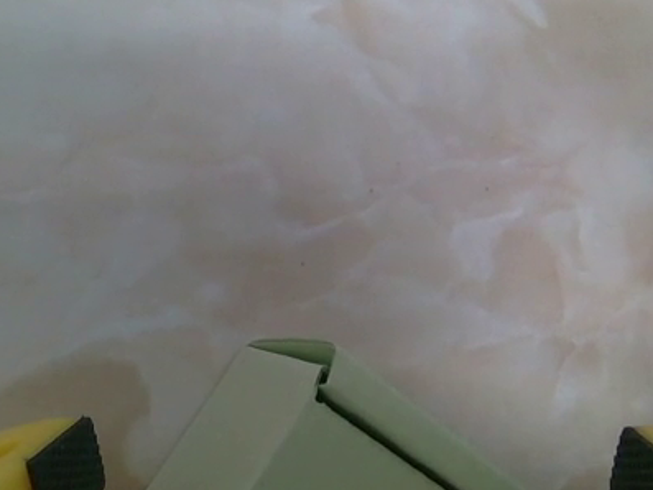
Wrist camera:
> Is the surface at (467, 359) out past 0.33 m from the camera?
No
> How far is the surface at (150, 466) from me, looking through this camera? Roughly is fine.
0.12 m
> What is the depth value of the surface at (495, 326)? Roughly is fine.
0.15 m
